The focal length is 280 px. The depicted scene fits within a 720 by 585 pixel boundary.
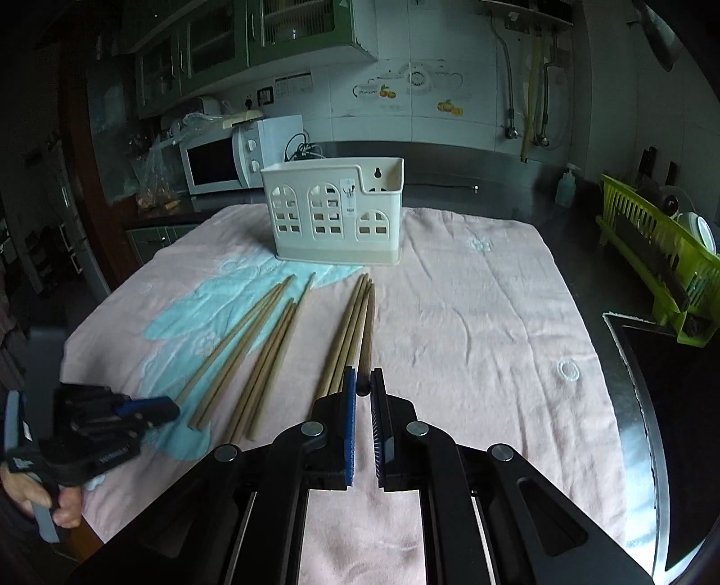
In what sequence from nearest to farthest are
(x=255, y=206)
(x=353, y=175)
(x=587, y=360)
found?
(x=587, y=360)
(x=353, y=175)
(x=255, y=206)

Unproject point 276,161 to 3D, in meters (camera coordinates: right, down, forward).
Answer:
(-0.288, -0.504, 0.839)

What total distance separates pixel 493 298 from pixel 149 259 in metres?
1.35

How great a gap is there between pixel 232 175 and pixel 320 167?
0.73 metres

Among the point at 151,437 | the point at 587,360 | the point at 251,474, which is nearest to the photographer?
the point at 251,474

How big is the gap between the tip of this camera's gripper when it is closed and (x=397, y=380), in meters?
0.12

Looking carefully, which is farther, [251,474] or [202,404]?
[202,404]

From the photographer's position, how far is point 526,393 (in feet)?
0.70

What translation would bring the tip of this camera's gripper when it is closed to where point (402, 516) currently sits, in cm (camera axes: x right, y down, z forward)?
(2.8, 10.6, 1.7)

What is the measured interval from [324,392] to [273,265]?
0.814 feet

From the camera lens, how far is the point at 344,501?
0.16 meters

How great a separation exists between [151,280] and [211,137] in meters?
0.69

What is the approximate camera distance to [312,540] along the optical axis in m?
0.13

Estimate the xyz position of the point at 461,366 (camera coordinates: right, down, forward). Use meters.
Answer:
(0.096, 0.057, 0.246)

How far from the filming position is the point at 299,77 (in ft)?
2.79

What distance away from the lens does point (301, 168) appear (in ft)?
1.05

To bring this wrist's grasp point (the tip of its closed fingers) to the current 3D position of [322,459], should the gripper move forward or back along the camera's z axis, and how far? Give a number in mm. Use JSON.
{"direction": "back", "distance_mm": 59}

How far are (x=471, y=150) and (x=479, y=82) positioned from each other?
29.0 cm

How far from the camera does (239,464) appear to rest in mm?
63

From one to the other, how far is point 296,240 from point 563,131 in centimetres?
108.1

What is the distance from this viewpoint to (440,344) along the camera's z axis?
0.27 meters

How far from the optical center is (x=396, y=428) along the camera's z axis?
0.272ft

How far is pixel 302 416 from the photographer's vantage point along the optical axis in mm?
215

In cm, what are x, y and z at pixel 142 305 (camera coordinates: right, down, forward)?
(-35.0, -0.2, 34.7)

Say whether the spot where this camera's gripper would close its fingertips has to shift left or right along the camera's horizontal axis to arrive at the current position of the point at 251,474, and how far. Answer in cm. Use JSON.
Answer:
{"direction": "left", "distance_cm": 3.2}

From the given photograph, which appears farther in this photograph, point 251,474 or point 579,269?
point 579,269

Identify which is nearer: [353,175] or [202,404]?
[202,404]
